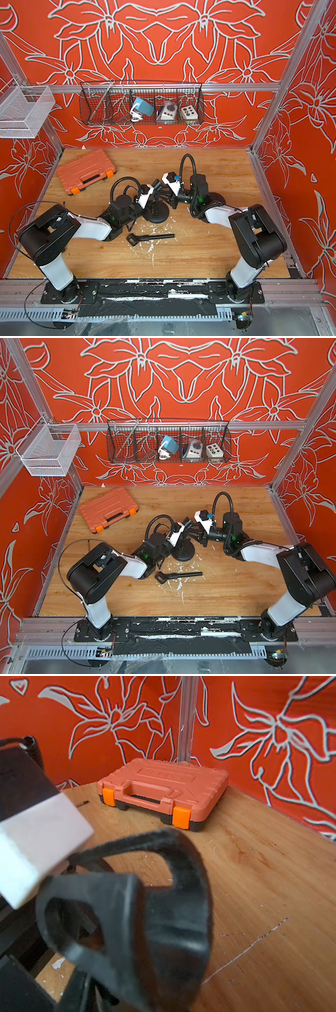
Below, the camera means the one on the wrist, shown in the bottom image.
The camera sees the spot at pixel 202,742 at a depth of seventy-one centimetres.
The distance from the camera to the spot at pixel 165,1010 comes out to six centimetres.
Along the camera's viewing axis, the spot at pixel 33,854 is six centimetres out.
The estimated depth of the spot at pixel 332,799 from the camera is forty-six centimetres.
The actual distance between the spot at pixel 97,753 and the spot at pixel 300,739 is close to fifty-one centimetres.
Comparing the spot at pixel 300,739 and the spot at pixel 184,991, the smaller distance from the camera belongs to the spot at pixel 184,991.
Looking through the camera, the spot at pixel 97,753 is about sixty-three centimetres away.
